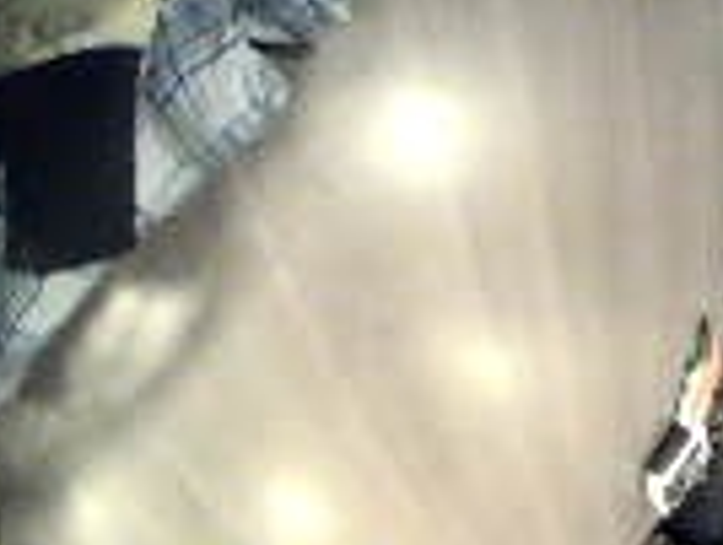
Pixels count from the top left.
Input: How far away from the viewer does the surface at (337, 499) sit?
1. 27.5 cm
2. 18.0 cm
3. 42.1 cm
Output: 1.
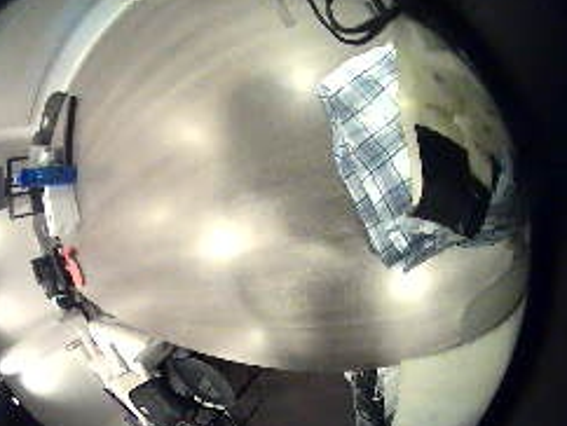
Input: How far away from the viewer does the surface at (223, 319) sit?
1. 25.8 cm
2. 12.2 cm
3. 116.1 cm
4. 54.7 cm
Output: 1.
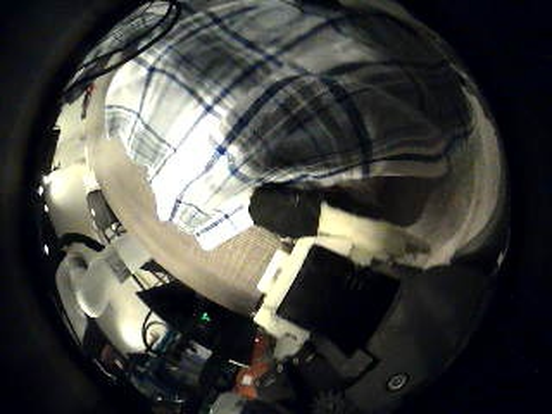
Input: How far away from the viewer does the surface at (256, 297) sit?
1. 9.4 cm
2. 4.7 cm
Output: 1.
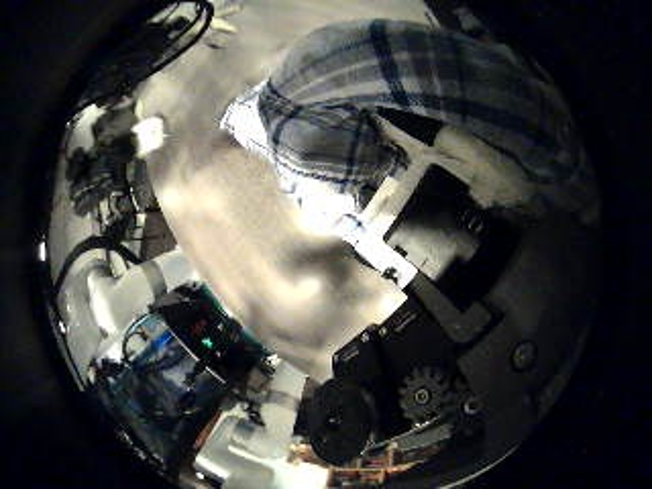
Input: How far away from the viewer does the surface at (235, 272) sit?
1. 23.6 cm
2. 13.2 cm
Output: 1.
